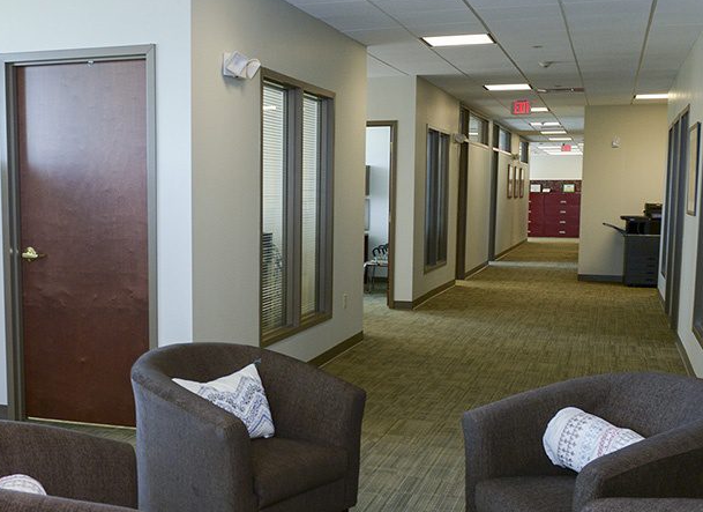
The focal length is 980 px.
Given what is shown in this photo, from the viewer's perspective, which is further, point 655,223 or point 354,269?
point 655,223

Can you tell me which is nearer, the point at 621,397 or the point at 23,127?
the point at 621,397

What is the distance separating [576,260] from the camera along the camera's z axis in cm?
1786

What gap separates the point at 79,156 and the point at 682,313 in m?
5.20

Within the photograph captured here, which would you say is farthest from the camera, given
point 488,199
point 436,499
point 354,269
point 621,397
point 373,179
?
point 488,199

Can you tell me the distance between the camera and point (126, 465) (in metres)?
2.62

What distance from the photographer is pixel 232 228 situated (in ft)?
17.6

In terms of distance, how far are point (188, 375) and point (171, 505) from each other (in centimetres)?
50

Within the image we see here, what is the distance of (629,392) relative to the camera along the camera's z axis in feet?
10.4

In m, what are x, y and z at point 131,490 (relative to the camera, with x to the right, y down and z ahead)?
(-0.61, 0.64, 2.63)

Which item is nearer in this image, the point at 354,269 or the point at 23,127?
the point at 23,127

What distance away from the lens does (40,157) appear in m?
5.13

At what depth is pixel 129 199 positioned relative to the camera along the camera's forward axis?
4975 millimetres

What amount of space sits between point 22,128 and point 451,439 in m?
2.79

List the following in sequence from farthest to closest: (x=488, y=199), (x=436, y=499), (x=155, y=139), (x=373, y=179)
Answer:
(x=488, y=199), (x=373, y=179), (x=155, y=139), (x=436, y=499)

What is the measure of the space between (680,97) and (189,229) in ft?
20.7

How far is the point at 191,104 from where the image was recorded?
4825 mm

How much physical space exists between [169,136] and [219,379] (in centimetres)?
181

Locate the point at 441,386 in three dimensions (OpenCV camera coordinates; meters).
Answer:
(0.59, 0.86, 6.46)

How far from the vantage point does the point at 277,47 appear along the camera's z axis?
605 centimetres

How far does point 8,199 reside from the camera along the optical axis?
5.11 m

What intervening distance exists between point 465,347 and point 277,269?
2.21 metres

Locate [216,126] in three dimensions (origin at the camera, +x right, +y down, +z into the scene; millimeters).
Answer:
(-703, -669, 5118)
